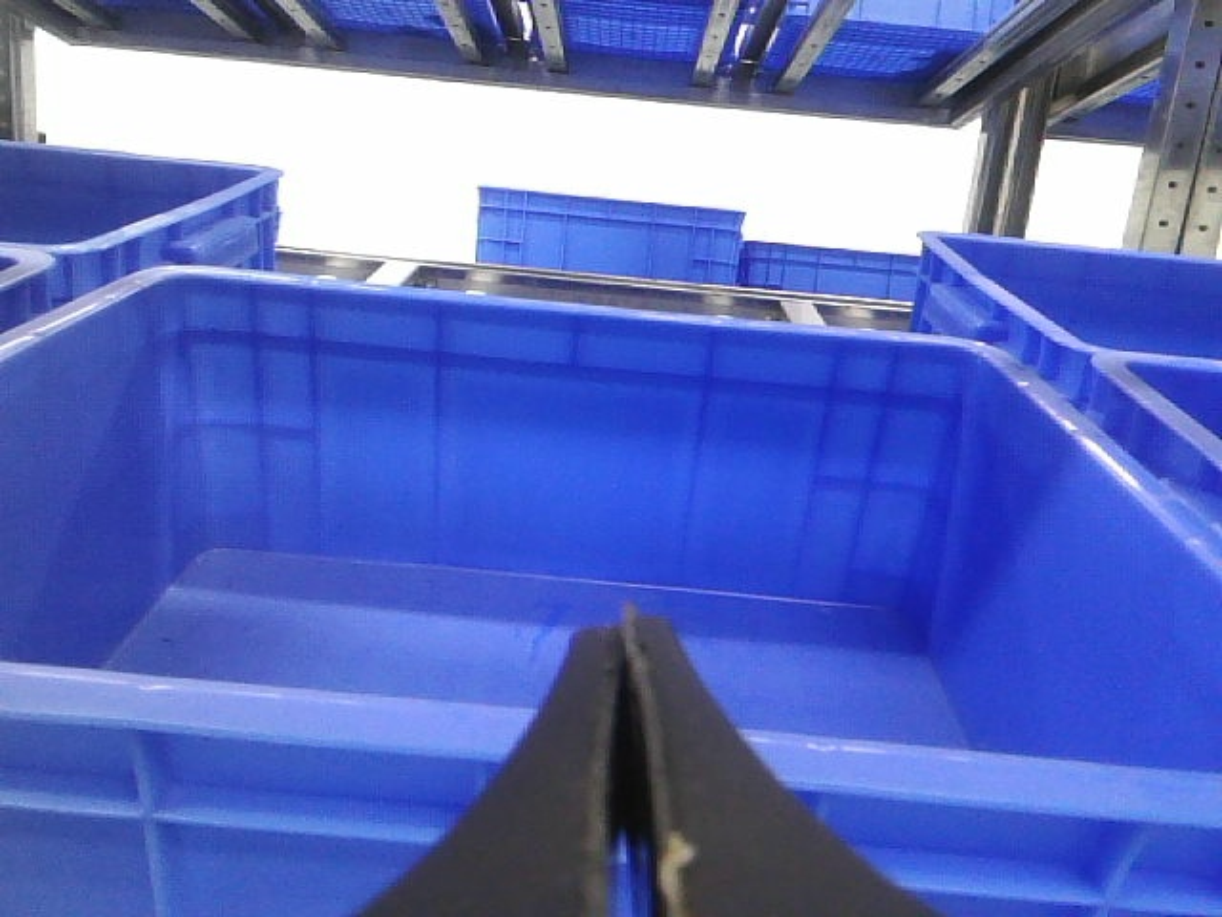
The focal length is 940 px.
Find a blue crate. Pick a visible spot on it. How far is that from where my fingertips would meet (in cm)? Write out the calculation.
Where the fingertips would meet: at (629, 694), depth ≈ 11.7 cm
Blue crate: at (527, 228), depth ≈ 152.2 cm
Ahead = object depth - fingertip depth = 152.2 - 11.7 = 140.5 cm
Right of the fingertips ≈ -12.9 cm
Down from the fingertips ≈ -36.9 cm
Distance = sqrt(ahead^2 + right^2 + down^2) = sqrt(140.5^2 + (-12.9)^2 + (-36.9)^2) = 145.8 cm
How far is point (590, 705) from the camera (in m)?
0.091
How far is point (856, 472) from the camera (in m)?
0.504
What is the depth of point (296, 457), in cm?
50.4
